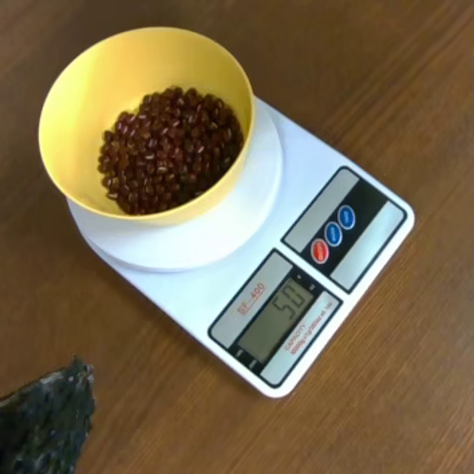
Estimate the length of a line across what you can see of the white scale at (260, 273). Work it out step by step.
True span ≈ 15.0 cm
Edge pixels: (168, 312), (307, 133)
Apparent span = √((307 − 168)² + (312 − 133)²) = 227 px
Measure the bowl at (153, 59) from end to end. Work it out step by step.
True span ≈ 11.6 cm
Edge pixels: (45, 105), (249, 141)
Apparent span = √((249 − 45)² + (141 − 105)²) = 207 px
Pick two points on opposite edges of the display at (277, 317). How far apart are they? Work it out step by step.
True span ≈ 5.1 cm
Edge pixels: (250, 352), (301, 287)
Apparent span = √((301 − 250)² + (352 − 287)²) = 83 px
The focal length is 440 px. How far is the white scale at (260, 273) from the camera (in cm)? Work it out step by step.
Depth = focal length × true span / apparent span = 440 × 15.0 / 227 = 29.1 cm
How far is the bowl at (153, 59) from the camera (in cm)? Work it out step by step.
Depth = focal length × true span / apparent span = 440 × 11.6 / 207 = 24.7 cm
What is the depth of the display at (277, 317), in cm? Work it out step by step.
Depth = focal length × true span / apparent span = 440 × 5.1 / 83 = 27.0 cm
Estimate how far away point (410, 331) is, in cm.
28.3
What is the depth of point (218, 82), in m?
0.267
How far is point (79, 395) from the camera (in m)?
0.090
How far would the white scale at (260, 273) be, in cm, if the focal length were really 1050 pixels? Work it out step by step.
Depth = focal length × true span / apparent span = 1050 × 15.0 / 227 = 69.4 cm
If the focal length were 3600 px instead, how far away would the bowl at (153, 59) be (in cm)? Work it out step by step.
Depth = focal length × true span / apparent span = 3600 × 11.6 / 207 = 201.7 cm
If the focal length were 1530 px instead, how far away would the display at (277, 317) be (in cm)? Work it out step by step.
Depth = focal length × true span / apparent span = 1530 × 5.1 / 83 = 94.0 cm
